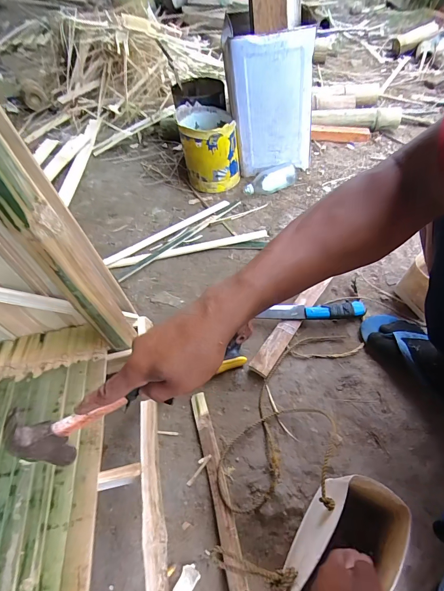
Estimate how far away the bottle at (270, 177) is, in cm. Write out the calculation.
Edges: (244, 187), (296, 175)
Physical size ≈ 16.6 cm
Size in pixels = √((296 - 244)² + (187 - 175)²) = 53 px
Focal length ≈ 320 px
Distance from the camera = focal length × physical size / size in pixels = 320 × 16.6 / 53 = 100.2 cm
